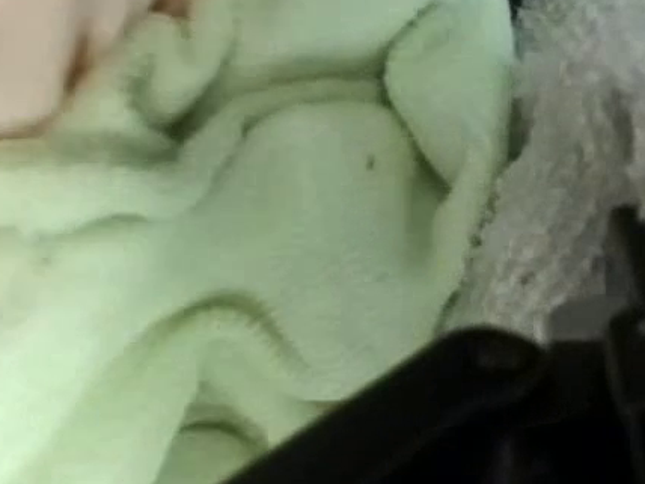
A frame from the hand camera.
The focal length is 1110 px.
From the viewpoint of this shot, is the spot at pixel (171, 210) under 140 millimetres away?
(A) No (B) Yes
A
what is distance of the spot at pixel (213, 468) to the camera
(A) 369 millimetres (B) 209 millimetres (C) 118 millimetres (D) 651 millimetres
B
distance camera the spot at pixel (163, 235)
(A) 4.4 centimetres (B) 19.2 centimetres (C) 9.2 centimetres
B
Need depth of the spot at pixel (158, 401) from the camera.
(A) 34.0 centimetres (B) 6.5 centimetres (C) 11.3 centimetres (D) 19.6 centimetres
D
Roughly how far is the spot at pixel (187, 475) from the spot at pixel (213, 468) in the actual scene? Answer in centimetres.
0.5 centimetres
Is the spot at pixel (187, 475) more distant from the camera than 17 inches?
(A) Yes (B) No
B
